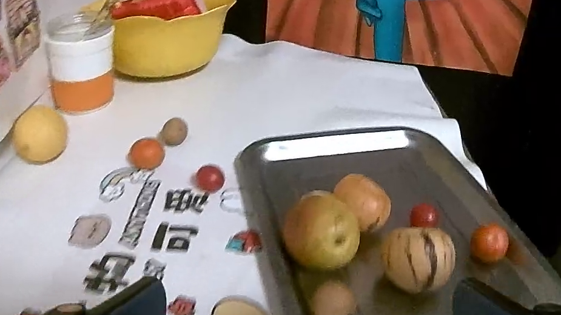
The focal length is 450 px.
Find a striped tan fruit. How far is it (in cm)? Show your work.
Location: (418, 256)
Edge pixels: (382, 261), (455, 261)
Apparent size = 455 - 382 = 73 px
Real size ≈ 4.9 cm
Depth = focal length × real size / apparent size = 450 × 4.9 / 73 = 30.2 cm
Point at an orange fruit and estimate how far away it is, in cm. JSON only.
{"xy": [148, 149], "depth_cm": 40.2}
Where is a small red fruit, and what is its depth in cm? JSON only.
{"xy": [424, 215], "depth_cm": 35.6}
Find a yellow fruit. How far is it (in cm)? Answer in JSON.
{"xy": [40, 133], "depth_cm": 37.8}
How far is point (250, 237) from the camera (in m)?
0.35
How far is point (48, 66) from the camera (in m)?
0.47
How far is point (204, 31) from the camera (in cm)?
55.6
